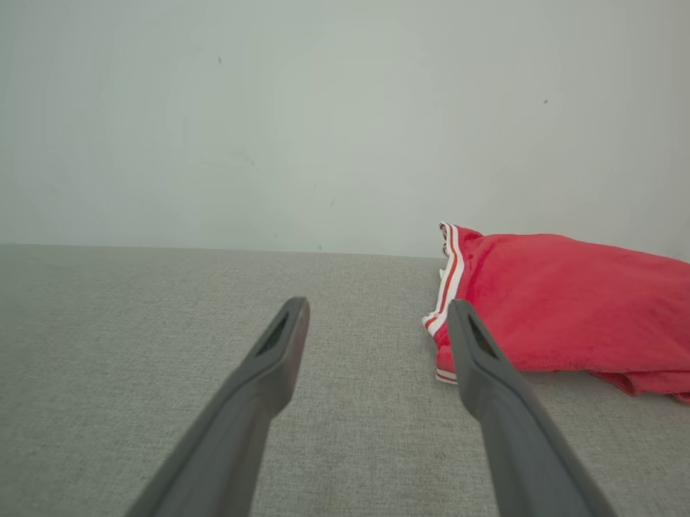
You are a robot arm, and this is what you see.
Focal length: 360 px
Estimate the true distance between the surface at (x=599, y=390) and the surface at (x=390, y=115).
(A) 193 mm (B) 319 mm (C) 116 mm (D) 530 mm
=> D
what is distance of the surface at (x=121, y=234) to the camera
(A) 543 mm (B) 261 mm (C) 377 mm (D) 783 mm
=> D
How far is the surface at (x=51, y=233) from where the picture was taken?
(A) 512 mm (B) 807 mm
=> B
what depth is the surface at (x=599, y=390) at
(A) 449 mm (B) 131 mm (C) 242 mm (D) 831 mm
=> C
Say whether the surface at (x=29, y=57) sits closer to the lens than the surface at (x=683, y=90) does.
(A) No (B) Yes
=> A
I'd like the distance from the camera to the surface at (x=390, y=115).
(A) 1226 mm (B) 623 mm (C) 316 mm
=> B
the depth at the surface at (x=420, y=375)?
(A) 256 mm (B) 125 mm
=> A
